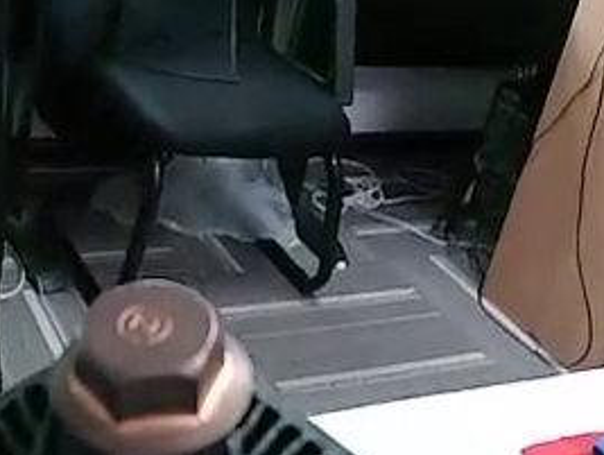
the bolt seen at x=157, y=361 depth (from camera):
11 centimetres
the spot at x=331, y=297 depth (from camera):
193 centimetres
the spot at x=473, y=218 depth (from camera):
229 centimetres
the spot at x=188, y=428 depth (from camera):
11 centimetres
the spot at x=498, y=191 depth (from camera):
224 centimetres
